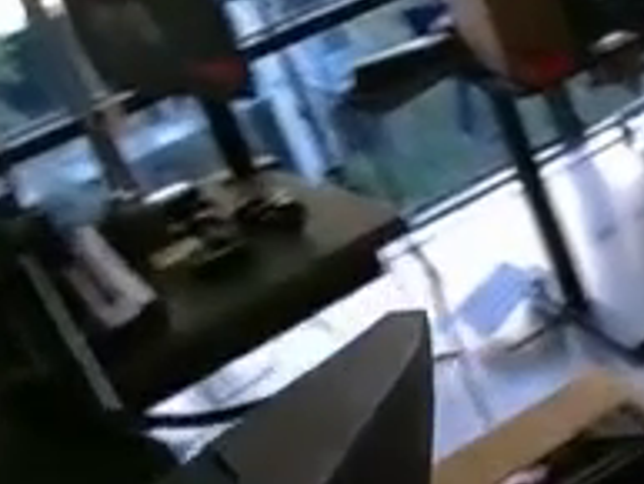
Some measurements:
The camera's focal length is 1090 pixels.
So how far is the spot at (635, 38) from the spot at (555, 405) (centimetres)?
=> 173 cm.
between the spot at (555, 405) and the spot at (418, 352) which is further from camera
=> The spot at (555, 405).
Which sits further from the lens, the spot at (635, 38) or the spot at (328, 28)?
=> The spot at (328, 28).
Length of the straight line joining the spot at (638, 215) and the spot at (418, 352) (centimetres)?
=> 363 cm.
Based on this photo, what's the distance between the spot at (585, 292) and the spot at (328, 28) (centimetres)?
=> 138 cm.
